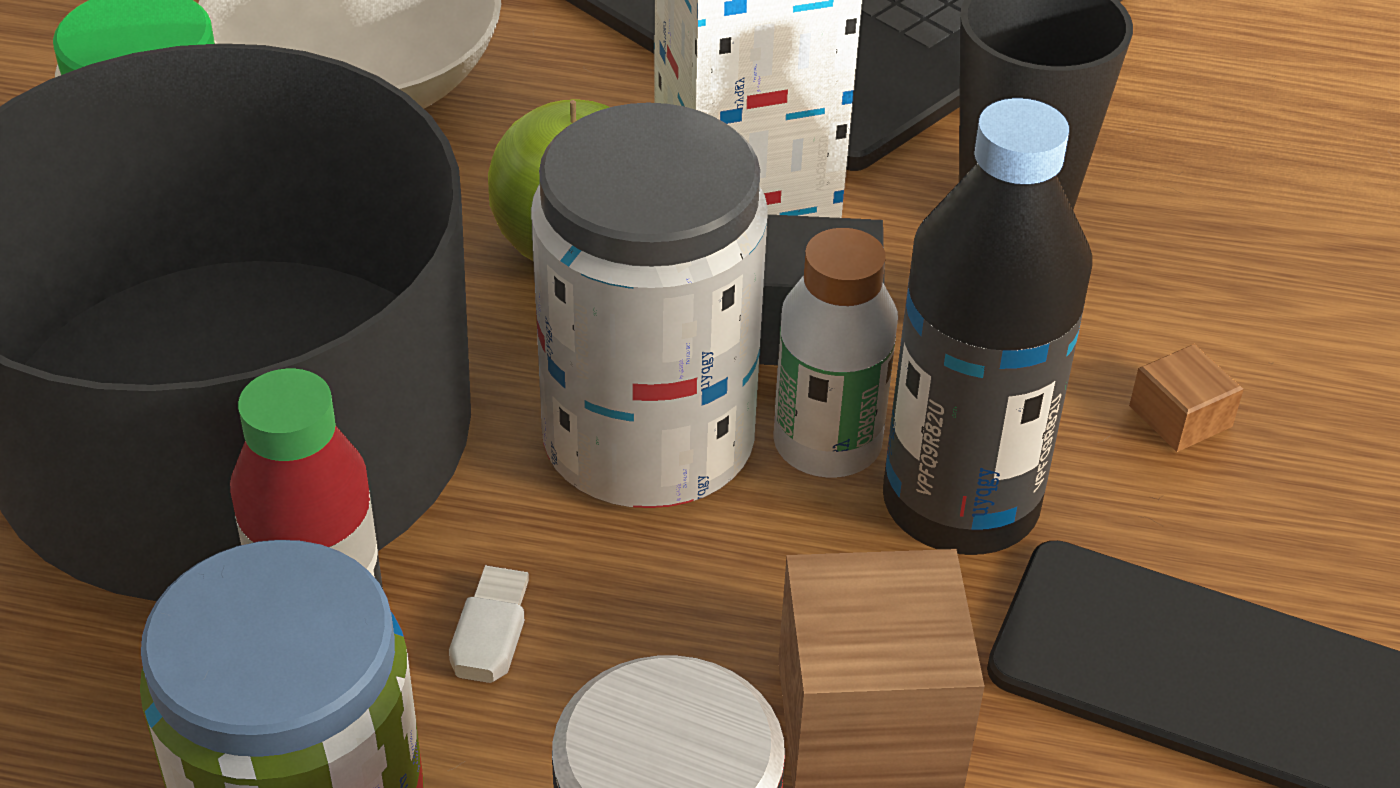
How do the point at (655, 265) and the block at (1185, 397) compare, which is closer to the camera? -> The point at (655, 265).
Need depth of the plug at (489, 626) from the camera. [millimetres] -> 738mm.
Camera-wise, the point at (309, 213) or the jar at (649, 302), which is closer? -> The jar at (649, 302).
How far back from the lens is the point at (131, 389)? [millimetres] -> 675mm.
